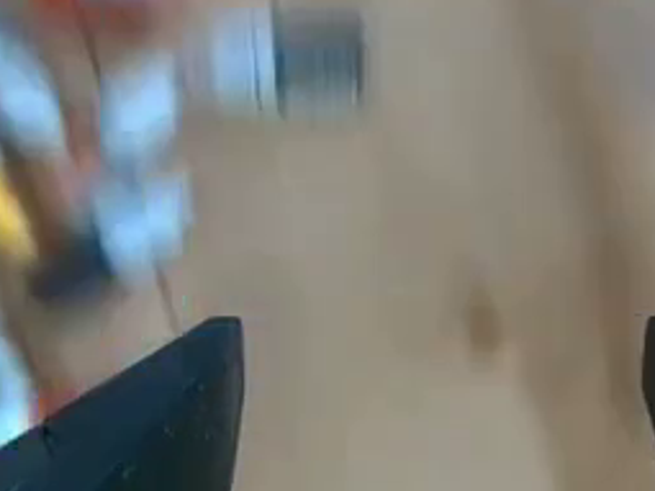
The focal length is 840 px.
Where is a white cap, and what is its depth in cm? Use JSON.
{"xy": [139, 91], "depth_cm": 21.9}
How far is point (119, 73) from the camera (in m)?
0.232
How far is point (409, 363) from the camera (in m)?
0.233
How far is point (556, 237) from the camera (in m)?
0.235
